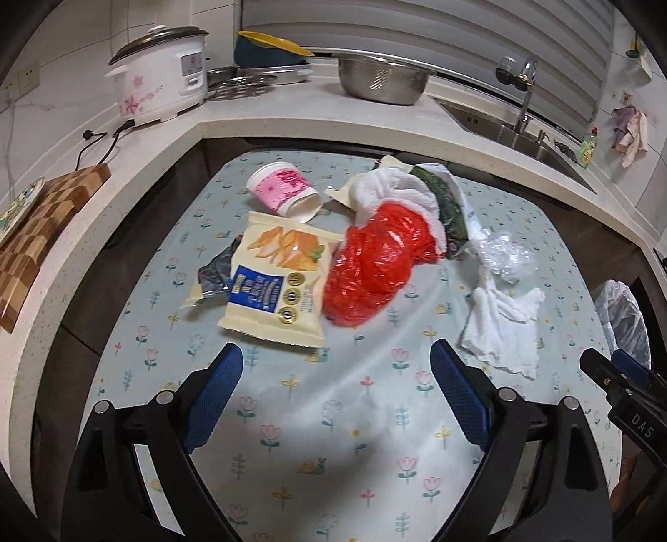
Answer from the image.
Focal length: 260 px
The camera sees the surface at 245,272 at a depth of 8.8 inches.
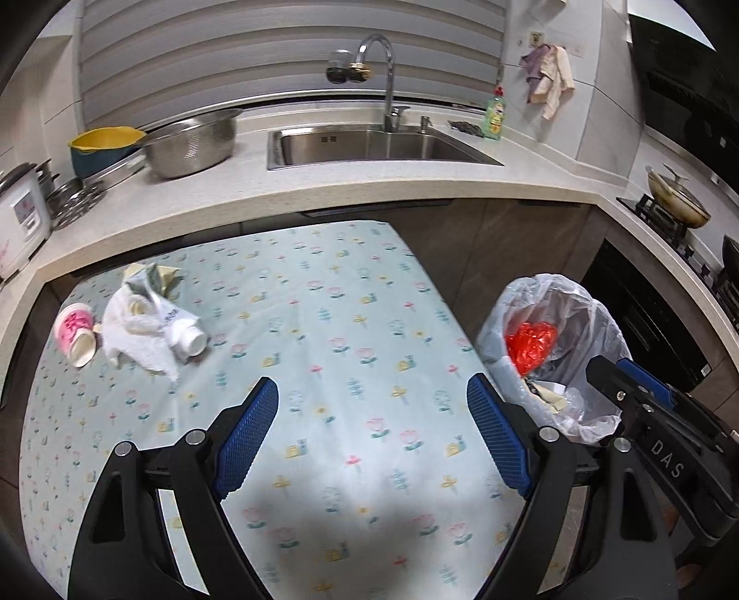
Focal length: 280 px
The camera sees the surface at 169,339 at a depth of 9.0 inches.
